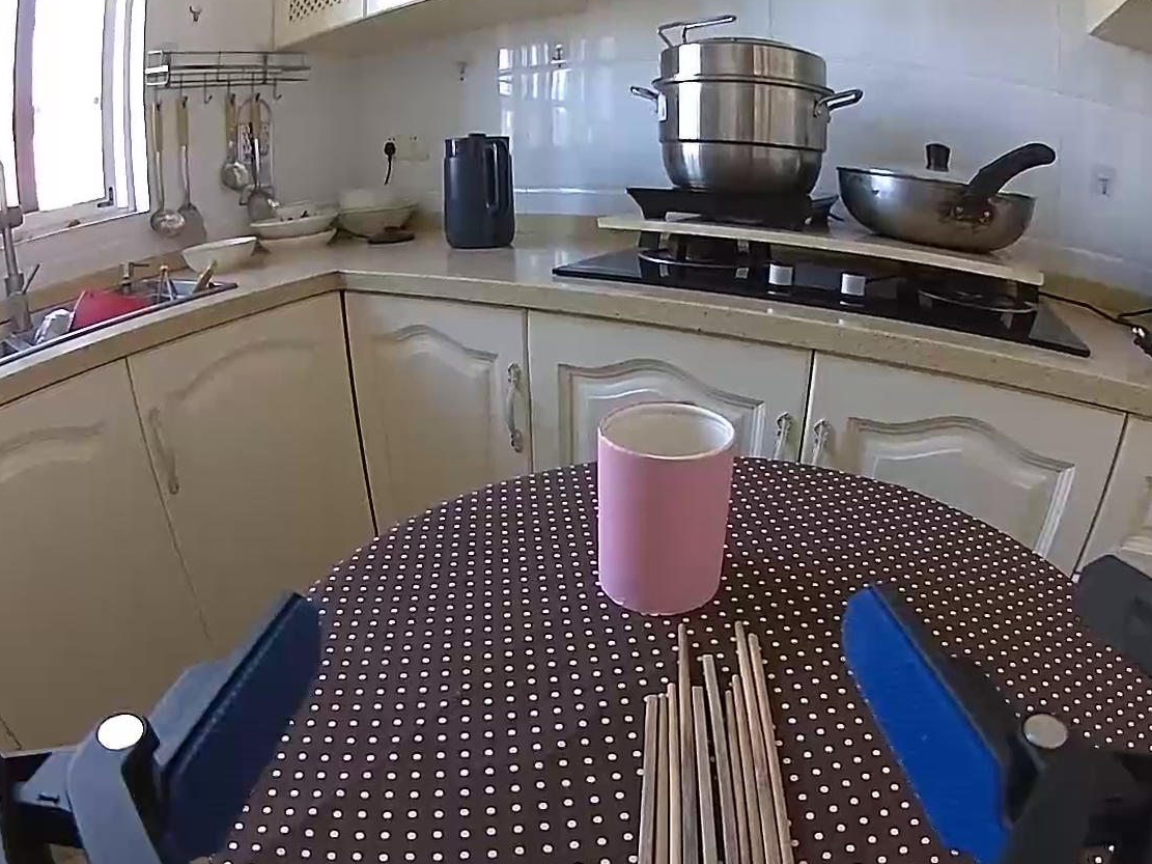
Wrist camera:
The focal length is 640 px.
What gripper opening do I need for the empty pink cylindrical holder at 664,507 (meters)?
The empty pink cylindrical holder at 664,507: about 0.079 meters.
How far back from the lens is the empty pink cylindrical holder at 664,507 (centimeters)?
Roughly 35.9 centimeters.
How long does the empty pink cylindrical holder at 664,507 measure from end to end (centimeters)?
Approximately 13.9 centimeters.
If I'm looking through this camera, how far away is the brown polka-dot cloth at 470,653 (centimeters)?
Roughly 35.1 centimeters from the viewpoint.
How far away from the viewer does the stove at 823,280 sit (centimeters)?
84.8 centimeters from the camera.
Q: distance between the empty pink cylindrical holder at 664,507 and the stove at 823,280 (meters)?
Best guess: 0.621 meters.
